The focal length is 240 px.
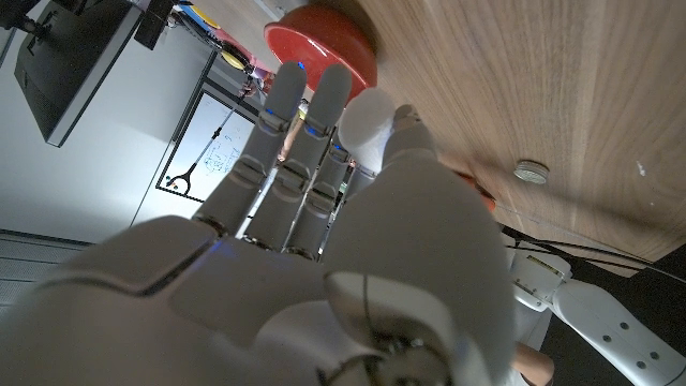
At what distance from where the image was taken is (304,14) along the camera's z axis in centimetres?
24.6

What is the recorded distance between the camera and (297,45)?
328mm

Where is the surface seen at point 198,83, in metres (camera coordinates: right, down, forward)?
(-1.027, -0.786, 1.748)

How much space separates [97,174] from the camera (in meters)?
1.81

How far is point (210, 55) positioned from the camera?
1757 mm

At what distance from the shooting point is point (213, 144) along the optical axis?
1944 millimetres

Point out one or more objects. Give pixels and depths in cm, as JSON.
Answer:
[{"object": "bowl", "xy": [321, 39], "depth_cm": 23.3}]

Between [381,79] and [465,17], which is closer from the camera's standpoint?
[465,17]

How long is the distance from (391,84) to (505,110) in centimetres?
15.2

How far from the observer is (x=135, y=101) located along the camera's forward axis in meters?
1.78

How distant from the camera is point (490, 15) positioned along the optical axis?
17.7 centimetres

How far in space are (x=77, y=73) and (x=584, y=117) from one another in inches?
37.55

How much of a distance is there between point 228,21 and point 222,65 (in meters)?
1.65

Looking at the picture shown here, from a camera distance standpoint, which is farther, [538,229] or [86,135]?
[86,135]

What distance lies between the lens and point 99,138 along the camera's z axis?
174.5cm

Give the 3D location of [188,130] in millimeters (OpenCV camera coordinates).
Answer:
(-1146, -483, 1813)

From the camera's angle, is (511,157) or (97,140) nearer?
(511,157)

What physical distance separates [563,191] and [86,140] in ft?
8.45
